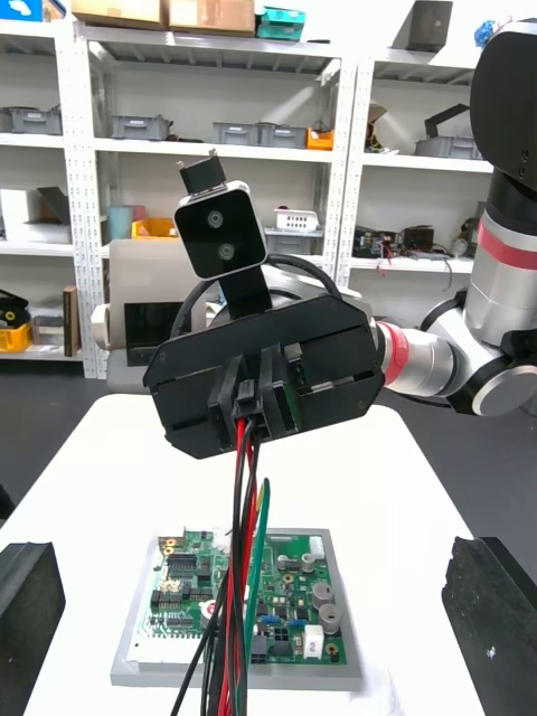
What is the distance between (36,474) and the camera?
5.705 feet

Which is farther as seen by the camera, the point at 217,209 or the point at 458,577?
the point at 217,209

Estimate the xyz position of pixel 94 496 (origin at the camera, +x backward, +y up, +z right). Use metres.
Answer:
(-0.731, -0.234, -0.285)

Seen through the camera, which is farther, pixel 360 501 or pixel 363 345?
pixel 360 501

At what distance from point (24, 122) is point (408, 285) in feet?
8.107

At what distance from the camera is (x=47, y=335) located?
2.632 m

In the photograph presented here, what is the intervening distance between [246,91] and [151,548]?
277.1 cm

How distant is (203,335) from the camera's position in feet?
0.735

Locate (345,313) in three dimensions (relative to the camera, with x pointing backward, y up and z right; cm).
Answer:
(-21.7, 2.1, 4.0)

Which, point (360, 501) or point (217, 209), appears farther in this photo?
point (360, 501)

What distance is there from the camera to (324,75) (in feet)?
8.010

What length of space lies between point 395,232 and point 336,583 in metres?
2.910

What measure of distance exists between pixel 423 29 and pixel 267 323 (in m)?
2.587

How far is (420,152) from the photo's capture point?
2638mm

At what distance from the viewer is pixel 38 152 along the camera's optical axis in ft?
8.292

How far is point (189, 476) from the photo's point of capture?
2.610 feet

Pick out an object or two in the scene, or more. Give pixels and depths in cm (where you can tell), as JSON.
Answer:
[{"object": "board", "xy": [294, 587], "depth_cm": 41.2}, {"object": "wires", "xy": [241, 559]}]

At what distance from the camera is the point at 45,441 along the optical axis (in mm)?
1964
